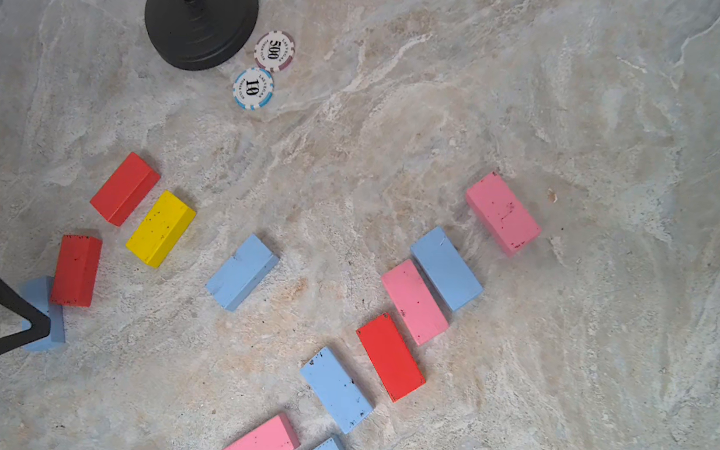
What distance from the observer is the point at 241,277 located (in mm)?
336

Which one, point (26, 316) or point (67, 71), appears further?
point (67, 71)

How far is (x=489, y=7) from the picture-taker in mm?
386

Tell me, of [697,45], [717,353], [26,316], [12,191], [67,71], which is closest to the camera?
[717,353]

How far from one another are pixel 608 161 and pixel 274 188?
28.4 centimetres

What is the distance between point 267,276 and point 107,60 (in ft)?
0.946

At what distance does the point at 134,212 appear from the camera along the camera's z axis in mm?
391

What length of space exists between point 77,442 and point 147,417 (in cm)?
6.9

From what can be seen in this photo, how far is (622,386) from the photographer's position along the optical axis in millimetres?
270

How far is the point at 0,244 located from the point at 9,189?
5.4 centimetres

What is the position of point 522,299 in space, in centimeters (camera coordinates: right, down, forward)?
(12.9, 5.6, 30.2)

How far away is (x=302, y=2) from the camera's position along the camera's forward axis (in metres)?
0.427

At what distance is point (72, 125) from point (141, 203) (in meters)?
0.123

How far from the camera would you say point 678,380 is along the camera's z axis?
265 mm

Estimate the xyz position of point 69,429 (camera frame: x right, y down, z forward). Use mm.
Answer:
(-259, 170, 337)

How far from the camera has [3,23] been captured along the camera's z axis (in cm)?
49.6

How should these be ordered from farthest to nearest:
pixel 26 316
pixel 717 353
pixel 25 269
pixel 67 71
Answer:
pixel 67 71
pixel 25 269
pixel 26 316
pixel 717 353

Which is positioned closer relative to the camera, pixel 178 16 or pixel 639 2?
pixel 639 2

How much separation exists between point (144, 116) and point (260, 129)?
12.6cm

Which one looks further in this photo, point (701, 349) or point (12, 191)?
point (12, 191)

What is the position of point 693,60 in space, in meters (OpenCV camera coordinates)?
(0.273, -0.122, 0.336)

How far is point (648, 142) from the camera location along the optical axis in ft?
1.058

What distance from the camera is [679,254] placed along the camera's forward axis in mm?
292
